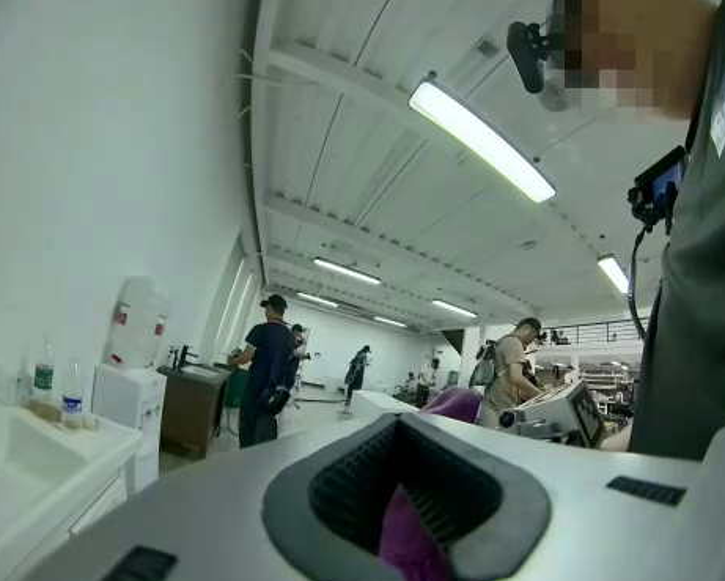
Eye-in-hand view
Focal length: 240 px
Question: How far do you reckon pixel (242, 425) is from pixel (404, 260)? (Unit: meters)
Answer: 2.82 meters

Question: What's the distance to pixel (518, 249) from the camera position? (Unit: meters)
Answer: 2.64 meters

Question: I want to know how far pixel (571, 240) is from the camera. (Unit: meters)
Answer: 1.86 meters

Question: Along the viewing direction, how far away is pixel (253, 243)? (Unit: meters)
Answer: 3.89 meters

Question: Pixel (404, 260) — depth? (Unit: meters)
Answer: 3.44 meters

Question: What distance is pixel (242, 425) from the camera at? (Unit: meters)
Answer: 1.76 meters

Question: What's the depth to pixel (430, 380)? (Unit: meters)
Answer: 4.73 meters

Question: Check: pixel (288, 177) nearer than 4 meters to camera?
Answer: yes

